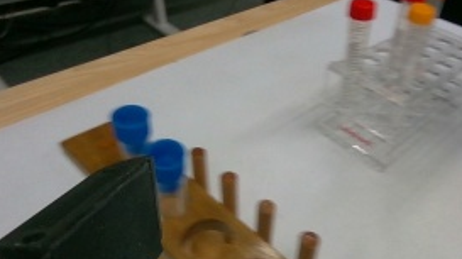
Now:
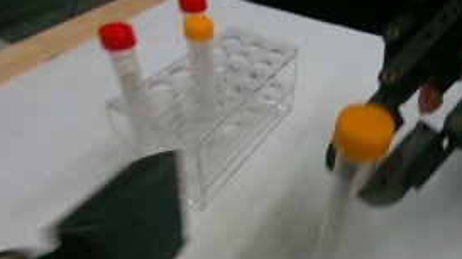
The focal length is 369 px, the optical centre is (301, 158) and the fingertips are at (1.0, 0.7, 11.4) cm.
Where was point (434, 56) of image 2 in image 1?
out of view
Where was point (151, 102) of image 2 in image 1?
[363, 70]
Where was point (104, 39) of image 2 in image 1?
[352, 9]
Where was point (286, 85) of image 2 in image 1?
out of view
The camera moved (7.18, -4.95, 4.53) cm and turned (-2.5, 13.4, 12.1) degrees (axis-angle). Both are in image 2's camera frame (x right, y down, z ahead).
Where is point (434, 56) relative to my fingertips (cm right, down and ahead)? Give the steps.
Match in image 1: out of view, so can't triangulate
Depth by eye ≈ 17.2 cm
Right of the camera = (x - centre x) × depth / focal length = (434 - 301) × 17.2 / 369 = 6.2 cm
Down from the camera = (y - centre y) × depth / focal length = (56 - 158) × 17.2 / 369 = -4.8 cm
Offset = (right, down, depth) - fingertips = (6.2, -4.8, 17.2) - (1.0, 0.7, 11.4) = (5.2, -5.5, 5.8) cm
Between the fingers? no
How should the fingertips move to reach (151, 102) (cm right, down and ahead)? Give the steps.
Match in image 1: (363, 70)
Lens distortion: small
With the camera's turn undone = (363, 70) rotated by (2.5, -13.4, -12.1) degrees = (255, 51)
Shift in x = 255 - 151 = 104 px
Pixels from centre = 255 - 301 = -46 px
Depth = (focal length × move right - pixels from centre × move ahead) / shift = (369 × 7.18 - (-46) × 4.53) / 104 = (2649.42 - (-208.38)) / 104 = 2857.8 / 104 = 27.5 cm
Right of the camera = (x - centre x) × depth / focal length = (151 - 301) × 27.5 / 369 = -11.2 cm
Down from the camera = (y - centre y) × depth / focal length = (102 - 158) × 27.5 / 369 = -4.2 cm
Offset = (right, down, depth) - fingertips = (-11.2, -4.2, 27.5) - (1.0, 0.7, 11.4) = (-12.2, -4.9, 16.1) cm
Between the fingers? no
